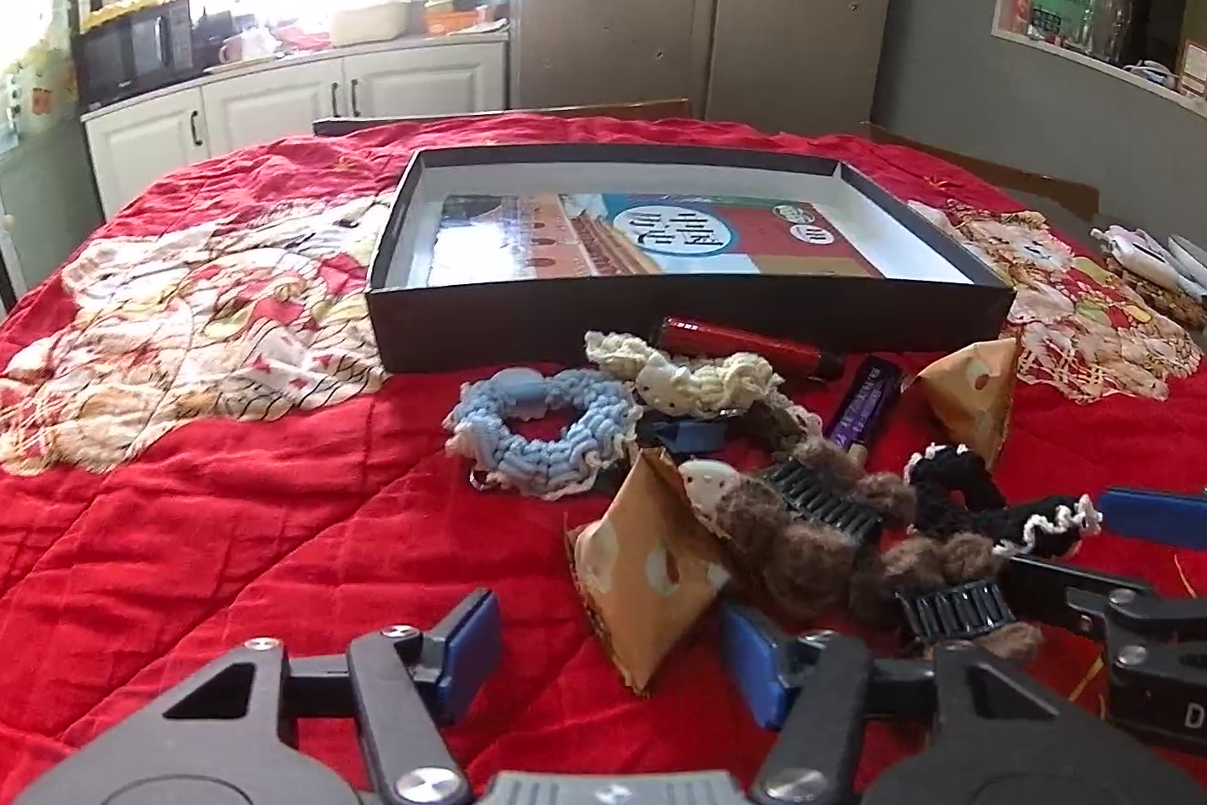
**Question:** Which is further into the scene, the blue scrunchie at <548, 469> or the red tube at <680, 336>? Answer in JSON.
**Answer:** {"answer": "red tube"}

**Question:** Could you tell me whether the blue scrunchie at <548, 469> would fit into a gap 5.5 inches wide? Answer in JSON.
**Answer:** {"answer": true}

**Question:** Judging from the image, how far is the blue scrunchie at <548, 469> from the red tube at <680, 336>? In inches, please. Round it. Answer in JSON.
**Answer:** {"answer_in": 3}

